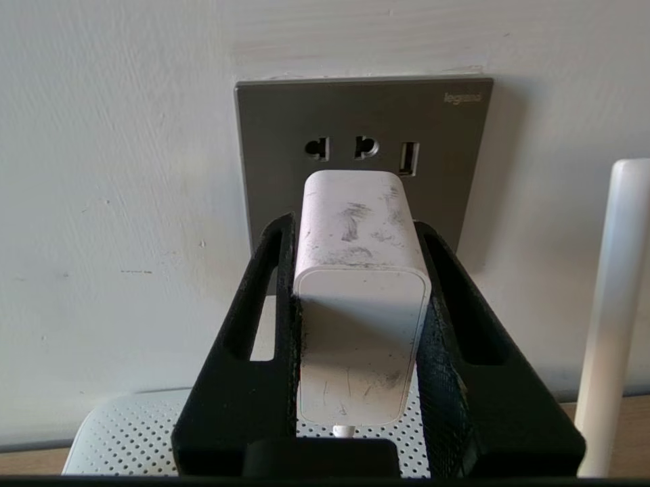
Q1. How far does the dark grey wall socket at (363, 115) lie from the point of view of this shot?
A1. The camera is 15.3 cm from the dark grey wall socket at (363, 115).

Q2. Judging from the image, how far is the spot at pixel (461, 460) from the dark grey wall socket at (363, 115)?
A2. About 11.5 cm.

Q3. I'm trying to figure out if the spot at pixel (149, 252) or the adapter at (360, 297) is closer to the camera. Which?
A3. The closer one is the adapter at (360, 297).

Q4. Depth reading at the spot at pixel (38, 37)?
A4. 13.8 cm from the camera.

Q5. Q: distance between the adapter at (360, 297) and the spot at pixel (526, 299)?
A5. It comes to 15.5 cm.

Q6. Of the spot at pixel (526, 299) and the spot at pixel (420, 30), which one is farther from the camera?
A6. My answer is the spot at pixel (526, 299).

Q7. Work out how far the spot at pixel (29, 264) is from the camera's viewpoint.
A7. 17.8 cm or so.

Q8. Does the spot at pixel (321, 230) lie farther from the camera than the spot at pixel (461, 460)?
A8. Yes

